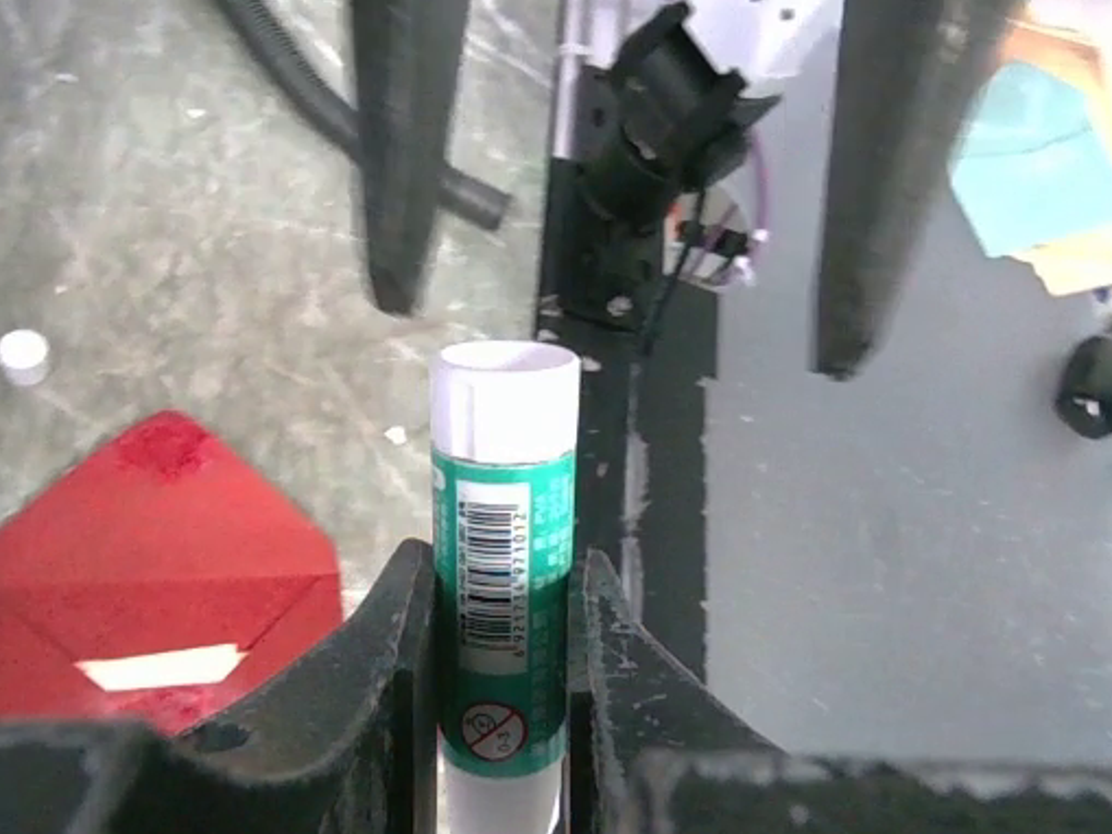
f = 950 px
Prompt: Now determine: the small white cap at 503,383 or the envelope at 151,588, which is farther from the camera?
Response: The envelope

